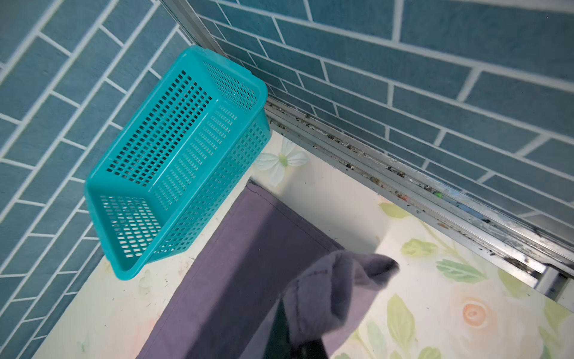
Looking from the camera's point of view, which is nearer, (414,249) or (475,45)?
(475,45)

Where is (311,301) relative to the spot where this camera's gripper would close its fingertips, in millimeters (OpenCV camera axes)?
(9, -2, -5)

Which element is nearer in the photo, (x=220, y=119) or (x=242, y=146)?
(x=242, y=146)

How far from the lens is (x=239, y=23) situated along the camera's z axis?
0.31 metres

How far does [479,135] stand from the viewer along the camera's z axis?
19.8cm

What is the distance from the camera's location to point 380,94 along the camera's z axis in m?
0.24

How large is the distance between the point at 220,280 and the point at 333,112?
0.34 m

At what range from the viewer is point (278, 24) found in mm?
252

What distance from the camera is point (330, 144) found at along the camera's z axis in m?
0.40

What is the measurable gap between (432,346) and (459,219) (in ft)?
0.52

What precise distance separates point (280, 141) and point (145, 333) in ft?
1.41

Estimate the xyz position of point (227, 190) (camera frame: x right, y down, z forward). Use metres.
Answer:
(-0.118, 0.010, 0.385)

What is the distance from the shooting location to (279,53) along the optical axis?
30.7 cm

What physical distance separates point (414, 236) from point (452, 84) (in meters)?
0.18

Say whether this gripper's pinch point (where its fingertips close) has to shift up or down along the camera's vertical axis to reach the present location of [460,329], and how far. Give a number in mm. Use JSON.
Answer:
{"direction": "down", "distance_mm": 106}

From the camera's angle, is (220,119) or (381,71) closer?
(381,71)

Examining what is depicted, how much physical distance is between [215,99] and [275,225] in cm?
32.3

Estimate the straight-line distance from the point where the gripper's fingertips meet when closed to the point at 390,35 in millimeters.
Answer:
203

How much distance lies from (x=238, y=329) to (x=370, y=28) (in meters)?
0.40

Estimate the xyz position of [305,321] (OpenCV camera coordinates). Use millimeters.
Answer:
(6, 47, 75)

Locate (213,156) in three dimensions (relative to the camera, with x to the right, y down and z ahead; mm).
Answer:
(-169, -59, 447)

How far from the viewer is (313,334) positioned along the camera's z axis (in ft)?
0.23

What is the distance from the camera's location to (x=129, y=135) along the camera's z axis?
413 millimetres

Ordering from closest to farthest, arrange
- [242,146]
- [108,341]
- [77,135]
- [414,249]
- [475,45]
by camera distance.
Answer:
[475,45] → [414,249] → [242,146] → [77,135] → [108,341]

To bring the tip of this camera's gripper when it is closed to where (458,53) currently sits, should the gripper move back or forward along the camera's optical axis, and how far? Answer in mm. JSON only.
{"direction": "forward", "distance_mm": 53}

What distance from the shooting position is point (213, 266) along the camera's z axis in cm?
37.0

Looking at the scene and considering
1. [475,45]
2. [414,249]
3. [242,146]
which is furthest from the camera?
[242,146]
